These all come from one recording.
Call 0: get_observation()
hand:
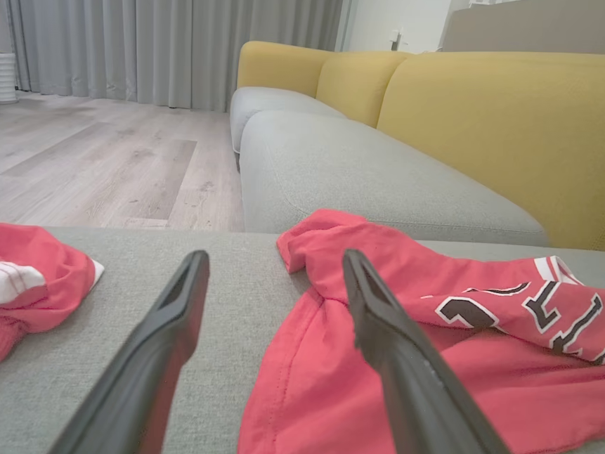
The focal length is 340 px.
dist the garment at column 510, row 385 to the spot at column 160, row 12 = 373.4 centimeters
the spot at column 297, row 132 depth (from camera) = 104.3 centimeters
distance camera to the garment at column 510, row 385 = 22.4 centimeters
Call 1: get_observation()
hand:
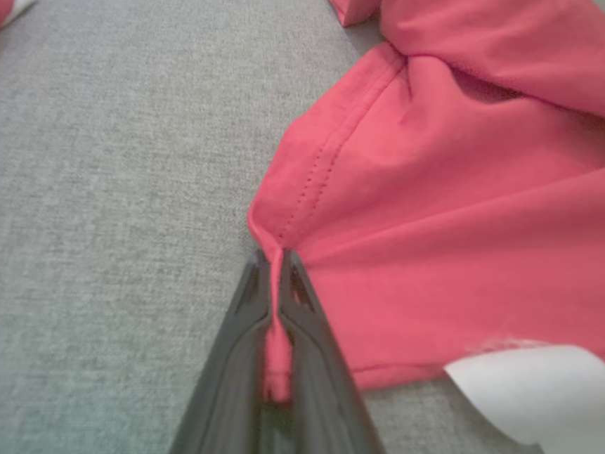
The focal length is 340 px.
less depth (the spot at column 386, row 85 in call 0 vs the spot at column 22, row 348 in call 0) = the spot at column 22, row 348 in call 0
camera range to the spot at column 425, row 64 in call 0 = 134.0 centimeters
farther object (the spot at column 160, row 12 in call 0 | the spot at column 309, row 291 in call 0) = the spot at column 160, row 12 in call 0
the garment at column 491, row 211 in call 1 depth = 11.6 centimeters
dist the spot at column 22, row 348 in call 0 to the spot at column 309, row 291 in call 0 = 20.0 centimeters
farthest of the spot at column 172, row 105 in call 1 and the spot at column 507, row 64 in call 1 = the spot at column 507, row 64 in call 1
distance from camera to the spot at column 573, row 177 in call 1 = 12.8 centimeters
